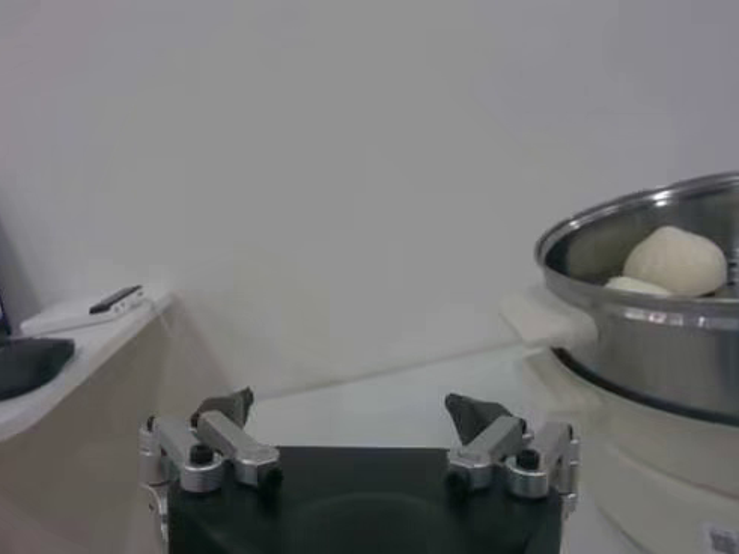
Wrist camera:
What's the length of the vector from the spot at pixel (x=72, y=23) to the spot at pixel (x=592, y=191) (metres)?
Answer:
Approximately 0.727 m.
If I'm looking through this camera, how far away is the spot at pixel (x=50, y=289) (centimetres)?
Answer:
Around 72.9 cm.
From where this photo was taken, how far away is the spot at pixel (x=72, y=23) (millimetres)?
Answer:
Approximately 631 mm.
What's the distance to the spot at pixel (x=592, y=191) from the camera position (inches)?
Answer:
26.4 in or so.
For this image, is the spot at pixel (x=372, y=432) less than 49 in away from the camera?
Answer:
Yes.
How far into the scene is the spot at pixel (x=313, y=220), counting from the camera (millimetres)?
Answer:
It's about 692 mm away.
